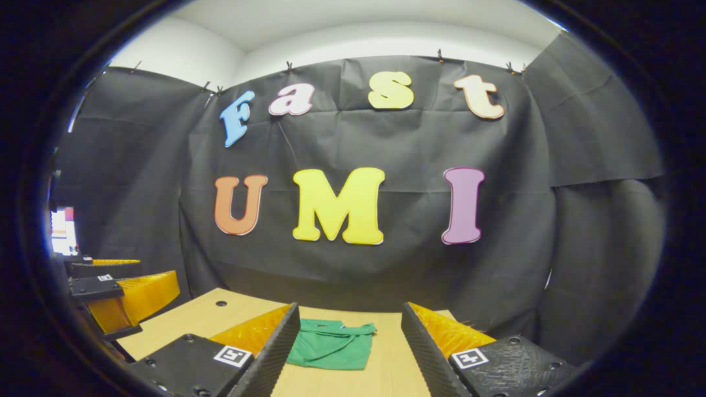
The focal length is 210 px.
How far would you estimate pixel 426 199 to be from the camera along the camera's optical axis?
2.360ft

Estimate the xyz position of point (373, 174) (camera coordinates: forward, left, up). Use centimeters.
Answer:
(77.5, -7.7, 10.3)

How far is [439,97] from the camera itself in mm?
796

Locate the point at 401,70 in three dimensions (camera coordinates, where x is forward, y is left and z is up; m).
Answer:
(0.850, -0.241, 0.748)

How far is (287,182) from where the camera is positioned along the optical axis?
83.2 cm

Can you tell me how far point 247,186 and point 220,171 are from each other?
0.748 ft

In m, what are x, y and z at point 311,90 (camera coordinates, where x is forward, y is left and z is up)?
(0.922, 0.209, 0.634)

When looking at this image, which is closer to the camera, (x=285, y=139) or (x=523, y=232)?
(x=523, y=232)

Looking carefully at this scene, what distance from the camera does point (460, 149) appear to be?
2.421ft

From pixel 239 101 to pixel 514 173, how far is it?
1.488 m

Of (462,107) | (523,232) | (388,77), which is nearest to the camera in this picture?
(523,232)

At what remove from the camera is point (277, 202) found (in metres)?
0.821

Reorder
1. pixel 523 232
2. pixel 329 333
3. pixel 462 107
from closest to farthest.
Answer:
1. pixel 329 333
2. pixel 523 232
3. pixel 462 107

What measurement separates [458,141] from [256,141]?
2.981ft

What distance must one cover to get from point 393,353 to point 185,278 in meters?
1.123

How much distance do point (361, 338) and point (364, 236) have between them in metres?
0.410

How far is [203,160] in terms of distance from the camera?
0.917m

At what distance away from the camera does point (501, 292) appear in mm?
605

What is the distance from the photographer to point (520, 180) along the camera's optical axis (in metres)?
0.646

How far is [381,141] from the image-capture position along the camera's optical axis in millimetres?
809

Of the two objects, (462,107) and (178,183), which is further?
(178,183)

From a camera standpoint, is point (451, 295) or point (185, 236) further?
point (185, 236)

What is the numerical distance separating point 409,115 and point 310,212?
2.026 feet
